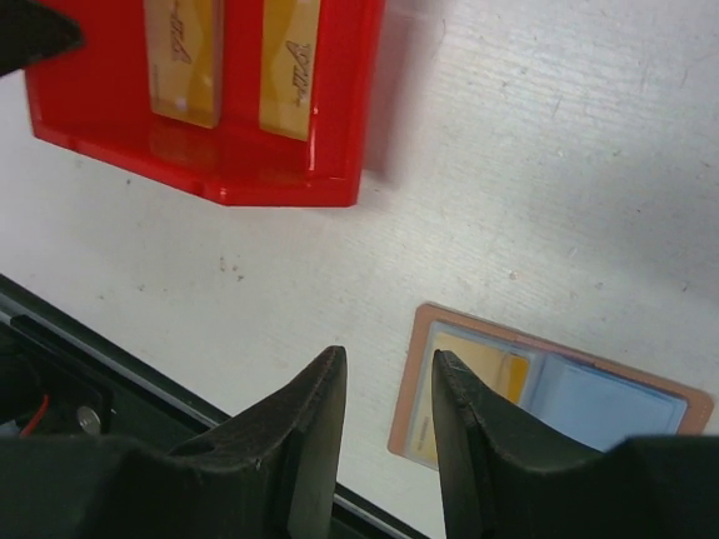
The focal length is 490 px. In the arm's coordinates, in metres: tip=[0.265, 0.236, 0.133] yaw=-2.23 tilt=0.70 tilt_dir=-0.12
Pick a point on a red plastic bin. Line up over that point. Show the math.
Red plastic bin: at (88, 93)
Going straight down, the gripper lands at: (488, 269)
Error right in the picture ≈ -0.224 m
Error up in the picture ≈ 0.093 m
Picture right, in the arm's axes = (cos(yaw), sin(yaw)) = (cos(-2.23), sin(-2.23)) = (-0.612, -0.790)
Picture up, in the arm's axes = (-sin(yaw), cos(yaw)) = (0.790, -0.612)
Move = error right * picture right + error up * picture up = -0.224 * (-0.612, -0.790) + 0.093 * (0.790, -0.612) = (0.211, 0.120) m
Goal = tip + move = (0.265, 0.236) + (0.211, 0.120) = (0.476, 0.356) m
Distance to move = sqrt(0.211^2 + 0.120^2) = 0.243 m
Lined up already (within 0.02 m)? 0.243 >= 0.02, so no
